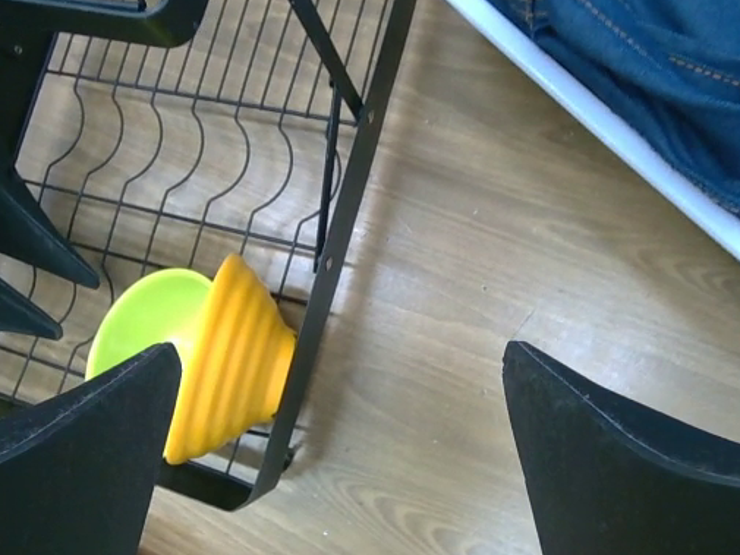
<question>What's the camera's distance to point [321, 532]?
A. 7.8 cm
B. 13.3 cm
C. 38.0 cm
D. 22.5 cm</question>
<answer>C</answer>
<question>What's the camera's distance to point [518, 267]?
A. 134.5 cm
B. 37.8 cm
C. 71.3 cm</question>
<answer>B</answer>
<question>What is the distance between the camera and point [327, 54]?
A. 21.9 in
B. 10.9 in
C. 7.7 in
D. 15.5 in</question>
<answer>B</answer>
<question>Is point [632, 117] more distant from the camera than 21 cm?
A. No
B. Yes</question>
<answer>B</answer>
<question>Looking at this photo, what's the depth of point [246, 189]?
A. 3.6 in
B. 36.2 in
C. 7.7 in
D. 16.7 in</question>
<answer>D</answer>
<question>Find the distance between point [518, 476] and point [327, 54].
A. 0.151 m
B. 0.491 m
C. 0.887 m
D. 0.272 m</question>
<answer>D</answer>
